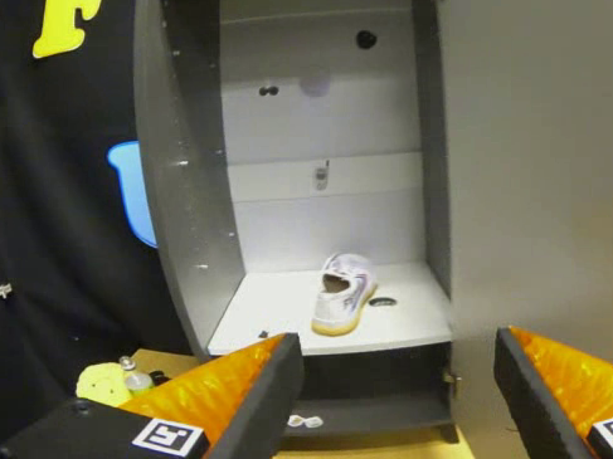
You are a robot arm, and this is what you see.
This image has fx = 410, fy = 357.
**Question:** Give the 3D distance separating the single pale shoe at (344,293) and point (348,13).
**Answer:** 53.0 cm

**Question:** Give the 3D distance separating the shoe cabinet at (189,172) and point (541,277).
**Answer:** 45.3 cm

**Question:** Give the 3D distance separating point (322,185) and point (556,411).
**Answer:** 65.0 cm

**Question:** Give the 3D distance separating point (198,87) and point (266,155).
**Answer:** 18.7 cm

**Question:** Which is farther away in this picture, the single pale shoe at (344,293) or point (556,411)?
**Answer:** the single pale shoe at (344,293)

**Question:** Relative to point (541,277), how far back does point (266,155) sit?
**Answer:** 45.0 cm

